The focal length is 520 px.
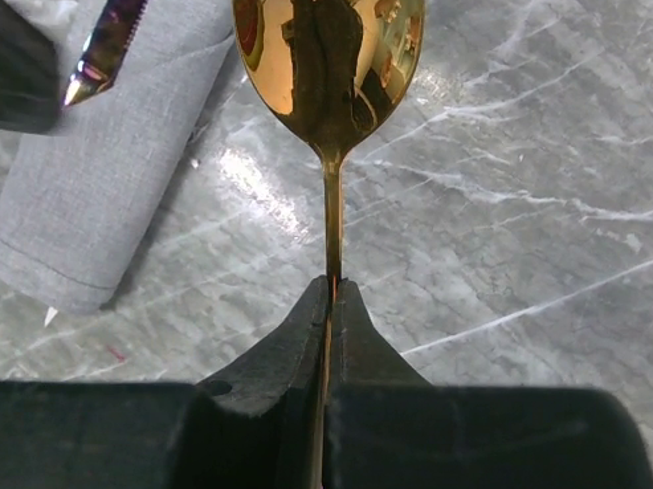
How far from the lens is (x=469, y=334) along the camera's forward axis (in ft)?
0.873

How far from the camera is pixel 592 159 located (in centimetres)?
23.8

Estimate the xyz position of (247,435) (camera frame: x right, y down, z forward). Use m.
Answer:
(-0.007, 0.016, 0.046)

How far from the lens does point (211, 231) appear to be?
0.299m

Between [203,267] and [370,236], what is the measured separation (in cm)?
10.0

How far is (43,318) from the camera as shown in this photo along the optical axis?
13.44 inches

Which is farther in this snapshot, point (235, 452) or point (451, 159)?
point (451, 159)

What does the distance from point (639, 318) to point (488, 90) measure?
5.18 inches

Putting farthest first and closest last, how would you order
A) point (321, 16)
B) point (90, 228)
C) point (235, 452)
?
point (90, 228) > point (321, 16) > point (235, 452)

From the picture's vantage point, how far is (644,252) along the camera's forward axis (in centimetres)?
23.7

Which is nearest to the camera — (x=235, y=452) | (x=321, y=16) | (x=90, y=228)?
(x=235, y=452)

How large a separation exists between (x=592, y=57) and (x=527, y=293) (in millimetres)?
116

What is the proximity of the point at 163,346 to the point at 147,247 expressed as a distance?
61mm

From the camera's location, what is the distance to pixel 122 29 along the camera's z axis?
0.279 m

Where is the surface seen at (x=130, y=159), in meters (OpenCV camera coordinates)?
(-0.105, -0.046, 0.282)

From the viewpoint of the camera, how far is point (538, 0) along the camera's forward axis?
234mm

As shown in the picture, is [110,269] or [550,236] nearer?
[550,236]

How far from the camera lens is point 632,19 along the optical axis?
8.85 inches

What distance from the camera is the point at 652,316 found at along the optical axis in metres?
0.240

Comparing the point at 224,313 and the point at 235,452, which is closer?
the point at 235,452

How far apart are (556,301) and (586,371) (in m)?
0.038

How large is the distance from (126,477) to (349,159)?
0.247m

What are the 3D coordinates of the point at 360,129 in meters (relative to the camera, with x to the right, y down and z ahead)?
(0.008, -0.028, 0.125)
